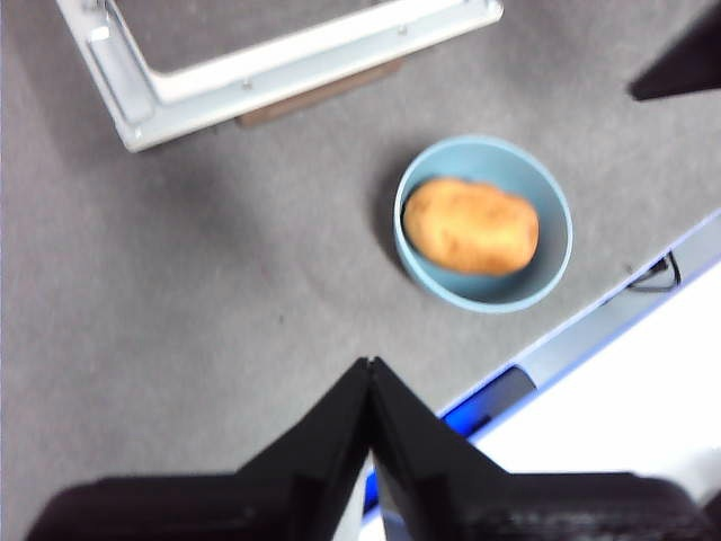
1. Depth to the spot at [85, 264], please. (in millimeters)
approx. 329 millimeters
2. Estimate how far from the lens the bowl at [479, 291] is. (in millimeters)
approx. 359 millimeters
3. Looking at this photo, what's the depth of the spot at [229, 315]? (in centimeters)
approx. 33.7 centimeters
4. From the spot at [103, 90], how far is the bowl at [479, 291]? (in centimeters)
approx. 27.9 centimeters
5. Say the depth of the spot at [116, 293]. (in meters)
approx. 0.328 meters
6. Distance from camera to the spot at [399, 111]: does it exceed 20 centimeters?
yes
